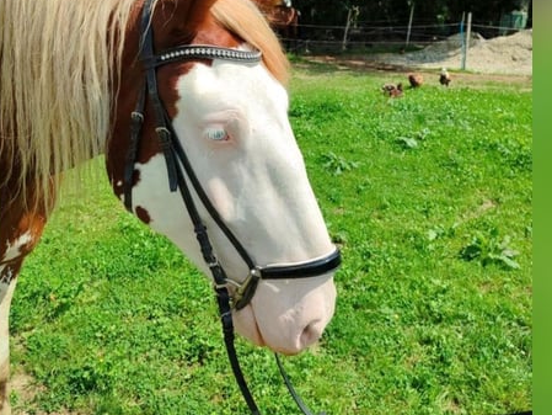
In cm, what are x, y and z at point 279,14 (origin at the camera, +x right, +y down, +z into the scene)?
(1, -61, 158)

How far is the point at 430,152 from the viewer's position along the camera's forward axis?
567 cm

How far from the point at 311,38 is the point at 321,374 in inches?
371

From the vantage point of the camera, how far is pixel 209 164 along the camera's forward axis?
3.84 ft

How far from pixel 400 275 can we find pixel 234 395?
4.90ft

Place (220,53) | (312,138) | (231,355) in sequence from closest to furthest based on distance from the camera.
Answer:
(220,53), (231,355), (312,138)

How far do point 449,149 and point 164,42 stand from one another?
5019mm

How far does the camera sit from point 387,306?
10.5 ft

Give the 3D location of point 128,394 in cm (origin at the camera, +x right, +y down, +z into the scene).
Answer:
(-70, 87, 254)

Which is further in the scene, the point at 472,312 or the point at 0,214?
the point at 472,312

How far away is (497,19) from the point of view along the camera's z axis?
13.1m

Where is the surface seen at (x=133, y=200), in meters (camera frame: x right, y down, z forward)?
(-0.36, -0.02, 1.29)

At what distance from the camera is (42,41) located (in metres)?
1.15

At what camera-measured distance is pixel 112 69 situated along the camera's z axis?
1.21 meters

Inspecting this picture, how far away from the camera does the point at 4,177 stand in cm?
125

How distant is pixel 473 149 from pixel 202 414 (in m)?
4.41

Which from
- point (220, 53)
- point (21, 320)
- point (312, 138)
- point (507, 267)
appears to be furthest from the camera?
point (312, 138)

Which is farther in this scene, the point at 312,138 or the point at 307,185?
the point at 312,138

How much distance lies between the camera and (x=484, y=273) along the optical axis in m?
3.60

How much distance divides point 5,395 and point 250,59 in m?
1.65

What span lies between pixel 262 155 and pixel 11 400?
2027mm

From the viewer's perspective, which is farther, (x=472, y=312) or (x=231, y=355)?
(x=472, y=312)

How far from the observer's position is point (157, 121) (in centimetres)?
118
